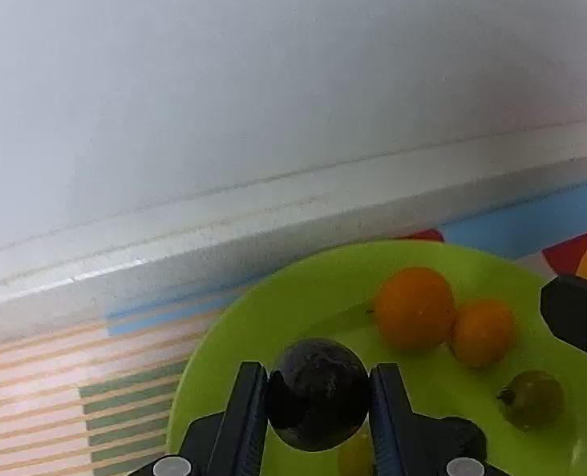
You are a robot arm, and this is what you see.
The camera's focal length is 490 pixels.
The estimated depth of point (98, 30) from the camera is 0.167 m.
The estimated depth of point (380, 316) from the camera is 0.219 m.
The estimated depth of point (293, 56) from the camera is 0.205 m.
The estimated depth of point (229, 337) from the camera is 0.222 m.
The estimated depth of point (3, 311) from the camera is 0.216 m.
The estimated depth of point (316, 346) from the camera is 0.114 m.
